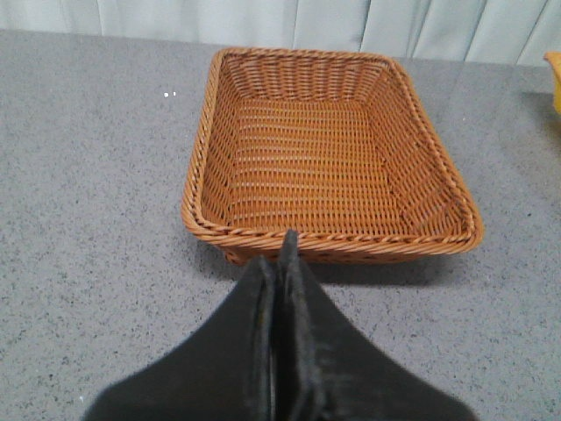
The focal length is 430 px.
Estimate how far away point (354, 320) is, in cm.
34.9
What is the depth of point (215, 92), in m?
0.475
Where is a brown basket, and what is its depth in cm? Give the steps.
Location: (209, 139)
Opposite edges: (191, 156), (448, 156)
Apparent size = 448 − 191 = 257 px
True size ≈ 24.3 cm
Distance = focal length × true size ÷ apparent size = 430 × 24.3 ÷ 257 = 40.7 cm
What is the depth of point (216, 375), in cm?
6.4
